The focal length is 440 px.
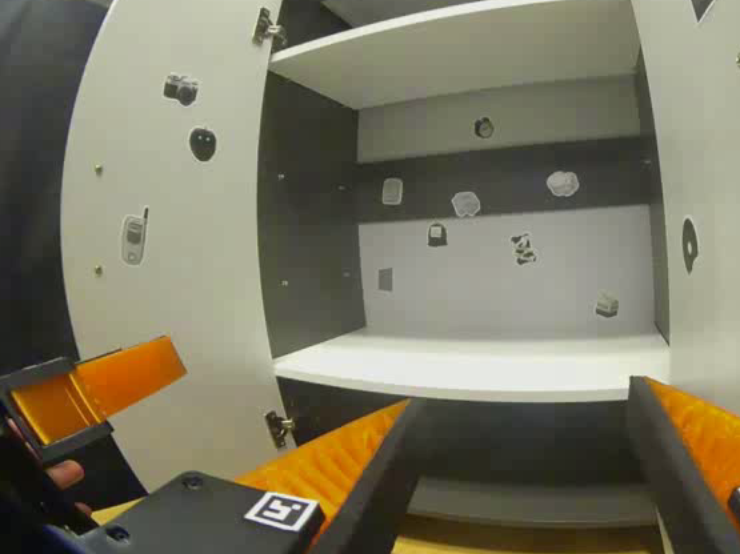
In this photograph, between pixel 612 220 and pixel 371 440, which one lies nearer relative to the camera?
pixel 371 440

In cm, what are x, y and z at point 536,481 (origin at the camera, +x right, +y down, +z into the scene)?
(18.7, 31.5, 47.2)

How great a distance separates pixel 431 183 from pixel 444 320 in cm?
27.3

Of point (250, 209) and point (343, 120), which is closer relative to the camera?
point (250, 209)

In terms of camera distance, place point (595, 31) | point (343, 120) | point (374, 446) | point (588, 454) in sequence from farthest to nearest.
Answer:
point (343, 120), point (588, 454), point (595, 31), point (374, 446)

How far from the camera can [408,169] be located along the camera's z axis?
72.6 centimetres

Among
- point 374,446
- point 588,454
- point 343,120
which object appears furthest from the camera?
point 343,120

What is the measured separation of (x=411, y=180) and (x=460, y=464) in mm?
529

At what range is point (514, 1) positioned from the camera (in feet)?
1.037

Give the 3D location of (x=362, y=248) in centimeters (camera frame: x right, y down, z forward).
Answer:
(-1.5, -5.9, 79.8)

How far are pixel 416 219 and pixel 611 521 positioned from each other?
1.983 feet

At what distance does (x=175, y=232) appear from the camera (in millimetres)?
418

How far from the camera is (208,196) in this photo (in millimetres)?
457

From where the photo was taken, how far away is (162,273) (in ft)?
1.332

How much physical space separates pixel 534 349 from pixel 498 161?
34.6 cm

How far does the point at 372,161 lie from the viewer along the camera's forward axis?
0.758 m

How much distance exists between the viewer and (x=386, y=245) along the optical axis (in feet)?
2.534

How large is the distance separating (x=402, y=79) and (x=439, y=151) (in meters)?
0.175

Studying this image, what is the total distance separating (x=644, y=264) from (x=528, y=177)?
248mm

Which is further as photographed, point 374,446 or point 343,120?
point 343,120

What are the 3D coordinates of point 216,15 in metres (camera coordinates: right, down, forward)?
(-0.216, -0.325, 0.396)

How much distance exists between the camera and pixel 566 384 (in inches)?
15.74

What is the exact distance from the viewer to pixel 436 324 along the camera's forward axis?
29.55 inches
